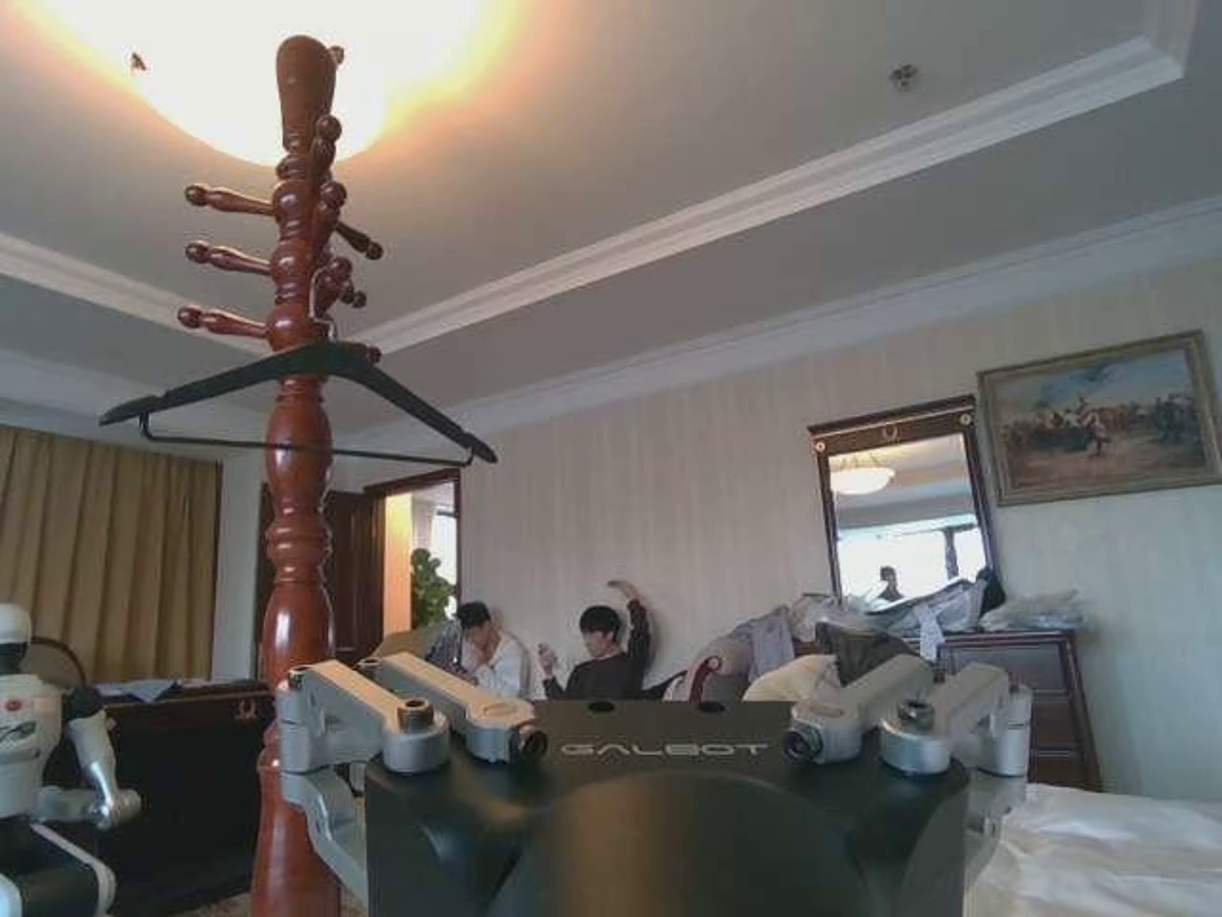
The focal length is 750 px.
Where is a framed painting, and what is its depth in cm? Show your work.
Location: (1114, 419)
Opposite edges: (1092, 352), (1112, 494)
Apparent span = sqrt((1112 - 1092)**2 + (494 - 352)**2) = 143 px
Real span ~ 59.9 cm
Distance = focal length * real span / apparent span = 750 * 59.9 / 143 = 314.2 cm
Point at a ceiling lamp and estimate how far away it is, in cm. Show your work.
Location: (863, 476)
Opposite edges: (831, 473), (894, 473)
Apparent span = 894 - 831 = 63 px
Real span ~ 28.3 cm
Distance = focal length * real span / apparent span = 750 * 28.3 / 63 = 336.9 cm
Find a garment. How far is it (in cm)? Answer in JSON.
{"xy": [613, 677], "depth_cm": 379.5}
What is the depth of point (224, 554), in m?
5.128
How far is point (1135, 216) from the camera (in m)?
3.040
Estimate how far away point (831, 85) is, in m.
2.412
